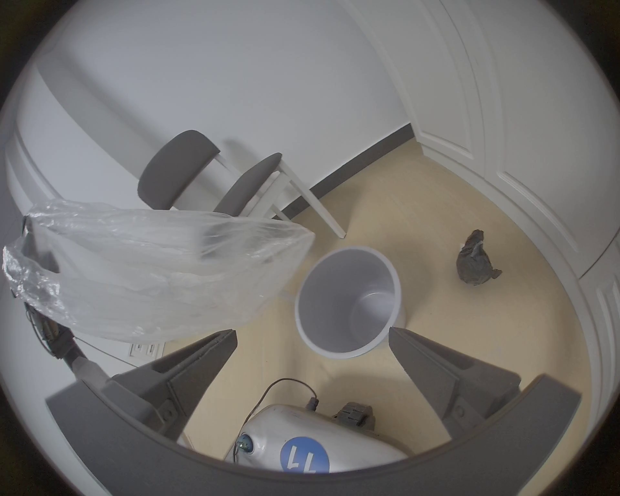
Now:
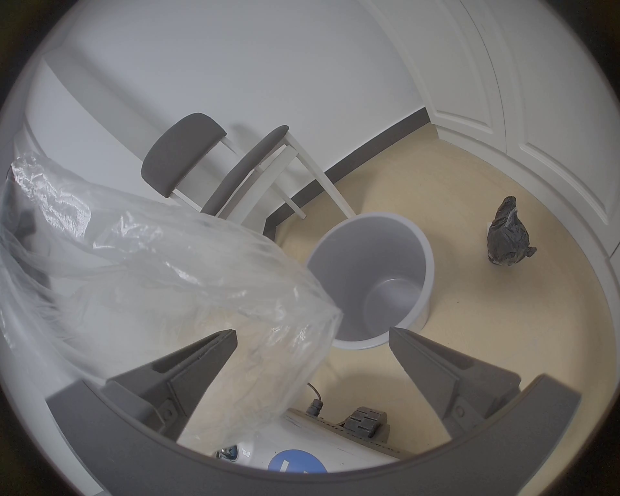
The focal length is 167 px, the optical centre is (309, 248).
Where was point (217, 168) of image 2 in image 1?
[213, 184]
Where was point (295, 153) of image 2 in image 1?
[288, 179]
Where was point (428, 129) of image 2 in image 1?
[414, 145]
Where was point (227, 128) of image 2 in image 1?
[220, 145]
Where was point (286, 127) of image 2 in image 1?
[279, 154]
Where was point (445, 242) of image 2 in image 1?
[421, 260]
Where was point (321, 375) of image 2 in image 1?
[315, 376]
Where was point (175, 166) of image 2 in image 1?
[171, 185]
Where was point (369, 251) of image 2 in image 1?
[353, 272]
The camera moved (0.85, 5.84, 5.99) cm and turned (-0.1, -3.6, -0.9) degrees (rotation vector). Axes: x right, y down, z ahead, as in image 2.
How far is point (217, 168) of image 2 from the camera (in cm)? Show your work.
In image 1: (213, 184)
Lens distortion: too large to triangulate
Depth ≈ 82.5 cm
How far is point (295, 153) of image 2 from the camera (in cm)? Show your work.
In image 1: (288, 179)
Lens distortion: too large to triangulate
Depth ≈ 45.1 cm
